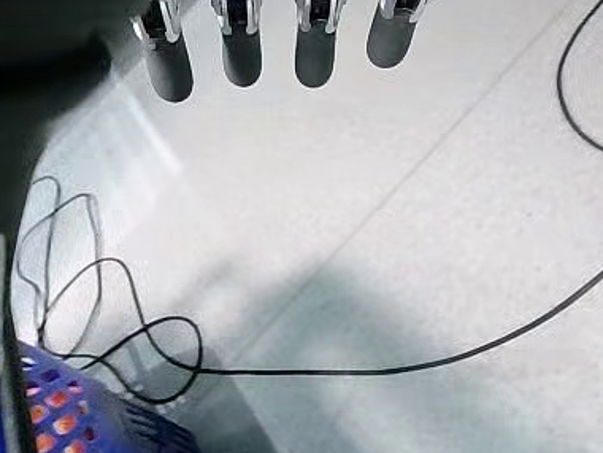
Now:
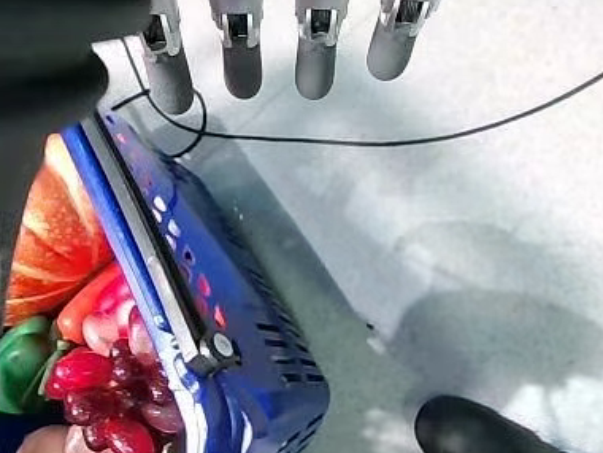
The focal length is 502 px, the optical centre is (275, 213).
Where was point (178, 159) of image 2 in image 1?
[170, 405]
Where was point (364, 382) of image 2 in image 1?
out of view
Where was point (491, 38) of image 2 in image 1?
[472, 251]
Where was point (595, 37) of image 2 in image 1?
[577, 241]
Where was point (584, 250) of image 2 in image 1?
out of view
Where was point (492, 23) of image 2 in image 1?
[470, 235]
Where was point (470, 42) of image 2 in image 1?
[452, 255]
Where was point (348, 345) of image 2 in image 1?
out of view
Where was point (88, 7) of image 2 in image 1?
on the gripper
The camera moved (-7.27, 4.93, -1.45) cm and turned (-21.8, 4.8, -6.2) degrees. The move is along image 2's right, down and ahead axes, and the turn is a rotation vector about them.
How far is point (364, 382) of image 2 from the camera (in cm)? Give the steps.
In image 1: out of view, so can't triangulate
Depth by eye ≈ 57.8 cm
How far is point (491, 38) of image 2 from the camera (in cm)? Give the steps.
In image 1: (472, 251)
Lens distortion: small
Without the rotation = (472, 251) rotated by (21.8, -4.8, 6.2) degrees = (436, 77)
Parallax in x = 436 − 491 = -55 px
Pixels from centre = 436 − 275 = 161 px
Depth = (focal length × move right − pixels from centre × move ahead) ÷ parallax = (502 × (-7.27) − 161 × (-1.45)) ÷ (-55) = (-3649.54 − (-233.45)) ÷ (-55) = -3416.09 ÷ (-55) = 62.1 cm
